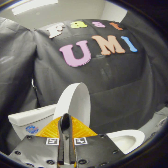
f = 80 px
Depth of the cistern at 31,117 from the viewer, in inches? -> 7.2in
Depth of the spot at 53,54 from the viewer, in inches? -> 29.4in
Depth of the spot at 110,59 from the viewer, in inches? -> 28.7in
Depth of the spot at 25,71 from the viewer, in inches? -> 20.7in
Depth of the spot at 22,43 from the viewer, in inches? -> 20.2in
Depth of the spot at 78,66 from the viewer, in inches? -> 29.0in
